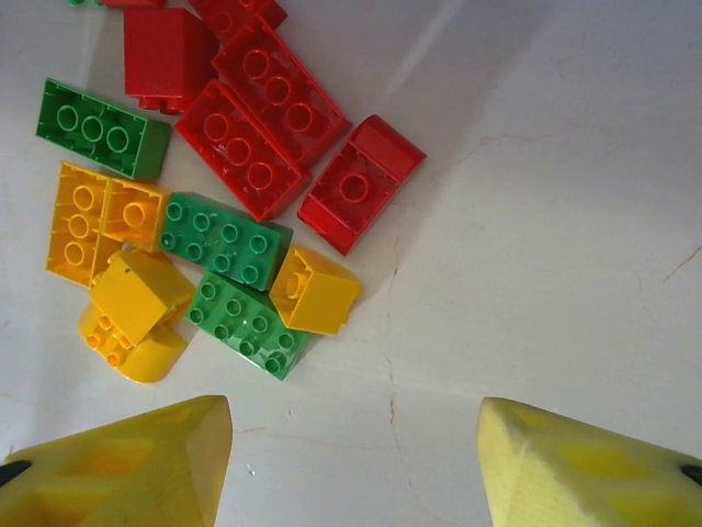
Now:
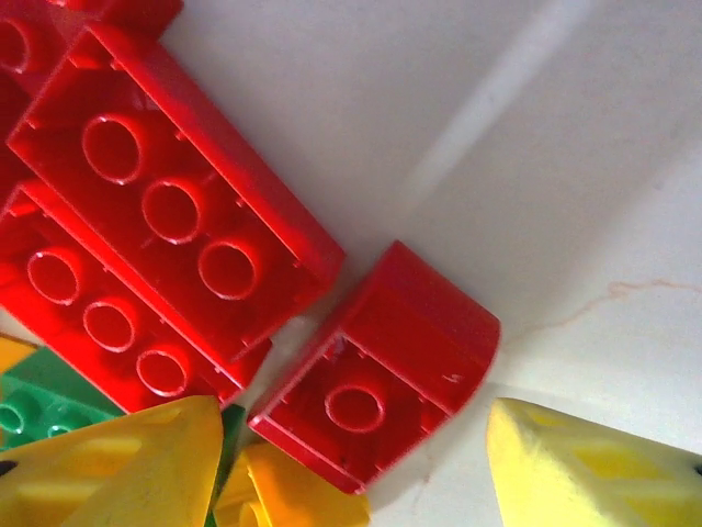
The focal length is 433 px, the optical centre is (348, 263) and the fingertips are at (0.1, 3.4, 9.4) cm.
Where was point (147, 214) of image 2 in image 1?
[266, 92]
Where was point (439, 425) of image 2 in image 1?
[394, 190]
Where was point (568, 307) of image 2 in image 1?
[462, 152]
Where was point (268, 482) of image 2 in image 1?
[306, 254]
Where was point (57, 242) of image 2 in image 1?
[223, 108]
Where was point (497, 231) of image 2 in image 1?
[424, 111]
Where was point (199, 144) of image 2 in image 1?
[293, 58]
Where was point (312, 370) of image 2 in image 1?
[333, 163]
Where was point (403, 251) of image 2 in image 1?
[377, 118]
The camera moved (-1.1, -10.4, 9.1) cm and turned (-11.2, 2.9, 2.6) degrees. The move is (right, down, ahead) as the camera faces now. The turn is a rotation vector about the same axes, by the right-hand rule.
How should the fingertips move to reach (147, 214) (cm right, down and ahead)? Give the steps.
Match in image 1: (266, 92)
Lens distortion: small
With the camera's turn undone = (266, 92) rotated by (11.2, -2.9, -2.6) degrees = (222, -13)
Shift in y = -13 − 214 = -227 px
Pixels from centre = -13 − 263 = -276 px
Depth = (focal length × move down − pixels from centre × move ahead) ÷ shift = (433 × (-10.4) − (-276) × 9.1) ÷ (-227) = (-4503.2 − (-2511.6)) ÷ (-227) = -1991.6 ÷ (-227) = 8.8 cm
Right of the camera = (x − centre x) × depth ÷ focal length = (147 − 348) × 8.8 ÷ 433 = -4.1 cm
Down from the camera = (y − centre y) × depth ÷ focal length = (214 − 263) × 8.8 ÷ 433 = -1.0 cm
From the fingertips = (right, down, depth) − fingertips = (-4.1, -1.0, 8.8) − (0.1, 3.4, 9.4) = (-4.2, -4.4, -0.6) cm
If I closed now, would that point be between the fingertips? no
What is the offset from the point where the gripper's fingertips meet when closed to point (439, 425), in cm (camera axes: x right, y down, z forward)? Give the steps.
Match in image 1: (394, 190)
Lens distortion: small
With the camera's turn undone = (394, 190) rotated by (11.2, -2.9, -2.6) degrees = (368, 98)
Shift in y = 98 − 425 = -327 px
Pixels from centre = 98 − 263 = -165 px
Depth = (focal length × move down − pixels from centre × move ahead) ÷ shift = (433 × (-10.4) − (-165) × 9.1) ÷ (-327) = (-4503.2 − (-1501.5)) ÷ (-327) = -3001.7 ÷ (-327) = 9.2 cm
Right of the camera = (x − centre x) × depth ÷ focal length = (439 − 348) × 9.2 ÷ 433 = 1.9 cm
Down from the camera = (y − centre y) × depth ÷ focal length = (425 − 263) × 9.2 ÷ 433 = 3.4 cm
From the fingertips = (right, down, depth) − fingertips = (1.9, 3.4, 9.2) − (0.1, 3.4, 9.4) = (1.8, 0.0, -0.2) cm
If I closed now, would that point be between the fingertips? yes
